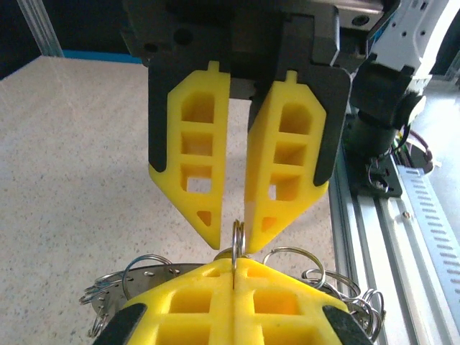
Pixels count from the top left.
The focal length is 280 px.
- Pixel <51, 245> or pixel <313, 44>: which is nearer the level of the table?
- pixel <51, 245>
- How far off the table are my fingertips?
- 20.8 cm
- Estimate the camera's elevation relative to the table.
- 29.8 cm
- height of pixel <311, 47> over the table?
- 26.4 cm
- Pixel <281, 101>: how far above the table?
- 25.0 cm
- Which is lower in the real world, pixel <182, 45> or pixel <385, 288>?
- pixel <385, 288>
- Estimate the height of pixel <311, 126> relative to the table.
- 24.3 cm
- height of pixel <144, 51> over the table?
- 25.1 cm
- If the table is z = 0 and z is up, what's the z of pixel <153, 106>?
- 25.0 cm
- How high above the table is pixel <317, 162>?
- 23.2 cm
